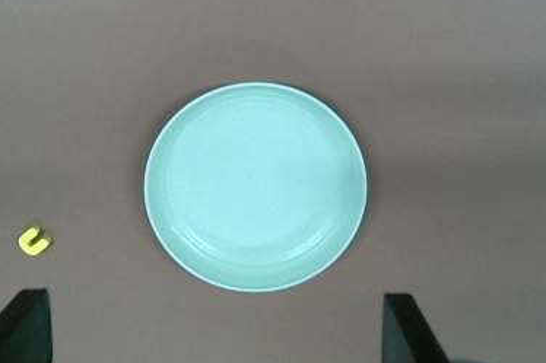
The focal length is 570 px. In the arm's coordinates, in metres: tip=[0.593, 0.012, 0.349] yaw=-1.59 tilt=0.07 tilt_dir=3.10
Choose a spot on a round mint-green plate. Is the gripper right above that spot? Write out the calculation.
Round mint-green plate: at (257, 169)
Where the gripper would land: (243, 97)
Offset right in the picture ≈ 0.012 m
Offset up in the picture ≈ -0.069 m
Picture right, in the arm's axes = (cos(yaw), sin(yaw)) = (cos(-1.59), sin(-1.59)) = (-0.019, -1.000)
Picture up, in the arm's axes = (-sin(yaw), cos(yaw)) = (1.000, -0.019)
Move = offset right * picture right + offset up * picture up = 0.012 * (-0.019, -1.000) + (-0.069) * (1.000, -0.019) = (-0.069, -0.011) m
Target = tip + move = (0.593, 0.012) + (-0.069, -0.011) = (0.524, 0.001) m
Length of the move = sqrt((-0.069)^2 + (-0.011)^2) = 0.070 m
Lined up (within 0.02 m)? 0.070 >= 0.02, so no
